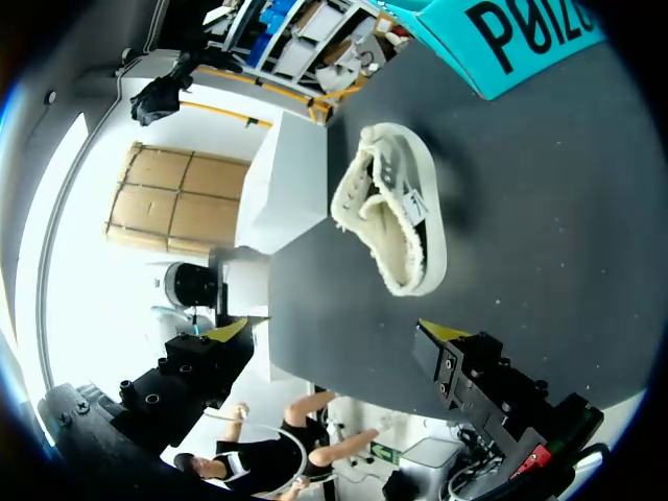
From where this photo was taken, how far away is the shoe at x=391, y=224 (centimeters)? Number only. 27.5
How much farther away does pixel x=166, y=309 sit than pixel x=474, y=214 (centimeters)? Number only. 10.4
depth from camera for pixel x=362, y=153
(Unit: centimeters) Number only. 27.3
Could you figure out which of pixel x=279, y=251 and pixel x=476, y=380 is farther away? pixel x=279, y=251
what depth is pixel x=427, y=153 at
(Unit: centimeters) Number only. 26.7
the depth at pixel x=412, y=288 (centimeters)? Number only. 22.2
